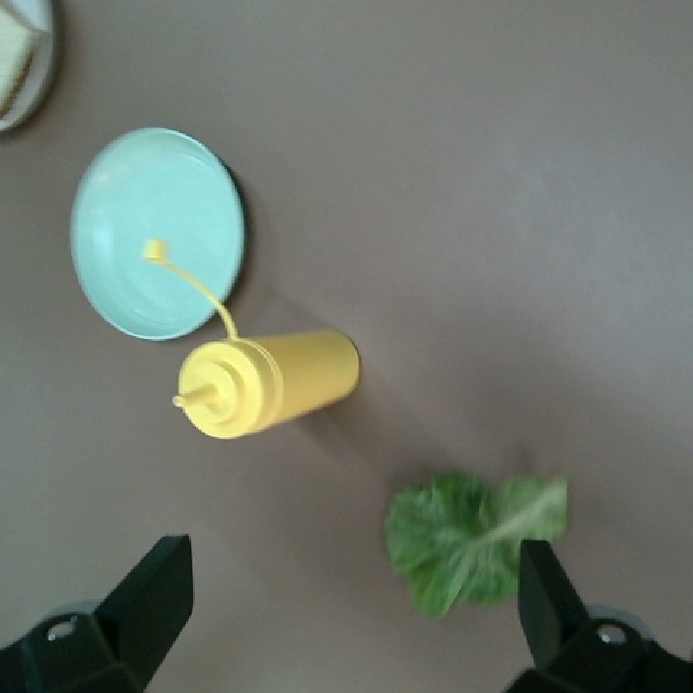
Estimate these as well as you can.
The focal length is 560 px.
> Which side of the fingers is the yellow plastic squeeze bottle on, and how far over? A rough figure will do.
8 cm left.
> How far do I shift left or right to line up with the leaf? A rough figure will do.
6 cm right.
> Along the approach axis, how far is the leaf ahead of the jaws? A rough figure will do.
28 cm.
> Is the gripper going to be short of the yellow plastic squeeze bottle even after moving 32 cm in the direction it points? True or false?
False.
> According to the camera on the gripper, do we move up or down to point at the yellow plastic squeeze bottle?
Up.
